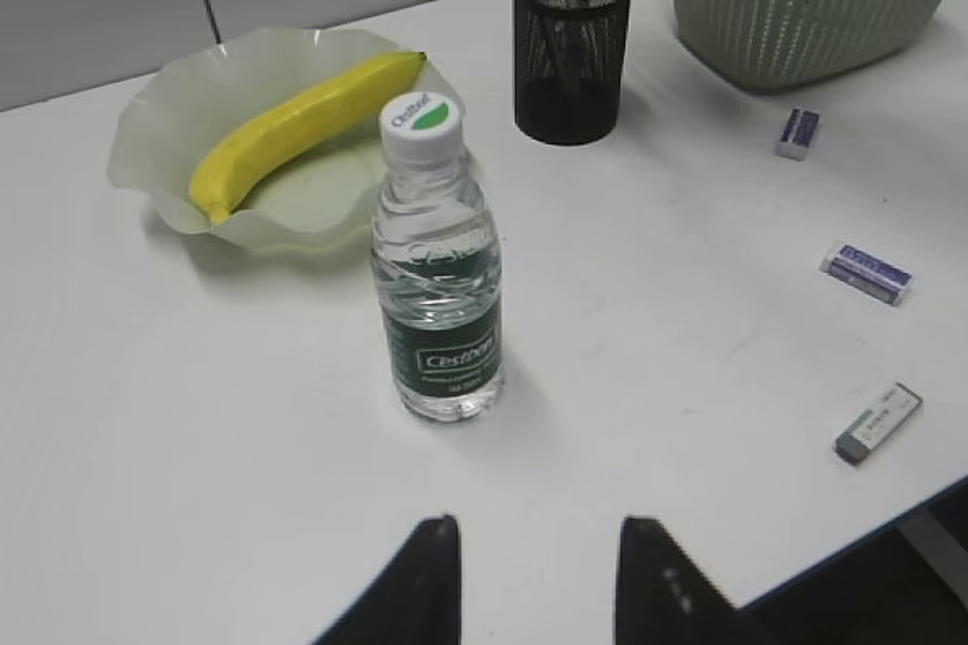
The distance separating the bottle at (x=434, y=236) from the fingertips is 9 inches.
